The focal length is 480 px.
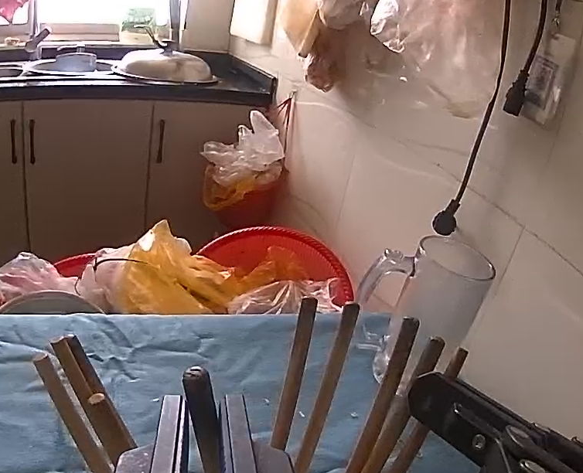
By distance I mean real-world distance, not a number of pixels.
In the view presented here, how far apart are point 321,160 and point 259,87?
433 millimetres

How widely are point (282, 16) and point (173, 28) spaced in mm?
752

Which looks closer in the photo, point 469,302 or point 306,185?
point 469,302

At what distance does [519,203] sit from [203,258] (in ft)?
1.881

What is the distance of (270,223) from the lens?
137.2 cm

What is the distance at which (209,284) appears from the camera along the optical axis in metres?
0.832

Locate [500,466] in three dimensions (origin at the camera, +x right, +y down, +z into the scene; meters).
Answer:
(0.062, 0.062, 0.114)

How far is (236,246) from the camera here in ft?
3.102

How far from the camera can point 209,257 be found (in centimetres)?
93.3

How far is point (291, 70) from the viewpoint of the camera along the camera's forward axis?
4.099 ft

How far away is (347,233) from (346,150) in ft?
0.575

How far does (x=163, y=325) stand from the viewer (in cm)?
47.8

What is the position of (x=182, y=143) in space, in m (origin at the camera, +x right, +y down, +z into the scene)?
(-0.310, -0.276, 1.350)

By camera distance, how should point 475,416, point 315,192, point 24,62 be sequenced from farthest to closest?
point 24,62
point 315,192
point 475,416

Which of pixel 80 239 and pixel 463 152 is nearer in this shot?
pixel 463 152

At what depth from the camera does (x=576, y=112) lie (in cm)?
48.8

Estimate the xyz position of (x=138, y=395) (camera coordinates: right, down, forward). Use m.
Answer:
(-0.133, 0.139, 0.385)

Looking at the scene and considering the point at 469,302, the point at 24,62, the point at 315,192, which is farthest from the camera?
the point at 24,62

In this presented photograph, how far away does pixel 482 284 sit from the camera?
0.413m

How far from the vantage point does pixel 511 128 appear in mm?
588

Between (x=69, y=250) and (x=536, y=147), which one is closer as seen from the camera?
(x=536, y=147)

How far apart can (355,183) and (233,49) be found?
1.013 m

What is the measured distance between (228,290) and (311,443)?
25.84 inches
